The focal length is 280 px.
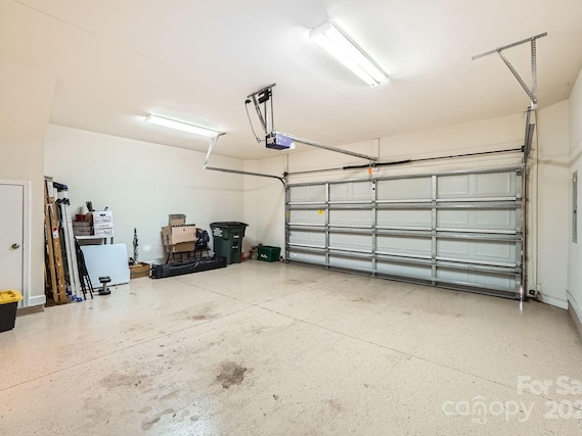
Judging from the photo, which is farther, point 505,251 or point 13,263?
point 505,251

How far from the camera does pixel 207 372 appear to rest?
228 centimetres

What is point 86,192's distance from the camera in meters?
5.28

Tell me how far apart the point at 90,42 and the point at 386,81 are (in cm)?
288

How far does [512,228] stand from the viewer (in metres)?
4.23

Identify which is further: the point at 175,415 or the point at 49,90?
the point at 49,90

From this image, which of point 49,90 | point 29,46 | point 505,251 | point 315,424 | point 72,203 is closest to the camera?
point 315,424

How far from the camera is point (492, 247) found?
442cm

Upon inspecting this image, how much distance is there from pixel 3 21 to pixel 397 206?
5.48m

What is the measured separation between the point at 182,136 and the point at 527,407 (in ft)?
19.8

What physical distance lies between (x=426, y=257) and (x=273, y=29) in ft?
14.3

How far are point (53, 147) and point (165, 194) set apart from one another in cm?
204

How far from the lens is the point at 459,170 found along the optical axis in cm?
469

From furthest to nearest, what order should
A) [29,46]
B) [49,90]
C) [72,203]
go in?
[72,203] > [49,90] > [29,46]

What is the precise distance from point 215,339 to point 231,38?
283 centimetres

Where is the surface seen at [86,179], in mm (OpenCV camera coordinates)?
(-3756, -715, 5275)

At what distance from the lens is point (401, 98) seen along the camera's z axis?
146 inches

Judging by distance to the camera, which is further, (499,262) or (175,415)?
(499,262)

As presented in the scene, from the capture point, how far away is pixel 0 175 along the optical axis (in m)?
3.49

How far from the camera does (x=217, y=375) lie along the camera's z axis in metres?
2.23

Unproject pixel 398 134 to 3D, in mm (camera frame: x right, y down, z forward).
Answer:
(2062, -1609, 5404)

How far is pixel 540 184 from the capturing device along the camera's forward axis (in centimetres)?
399

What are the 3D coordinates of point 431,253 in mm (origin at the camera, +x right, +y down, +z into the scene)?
(2495, 637, 5002)
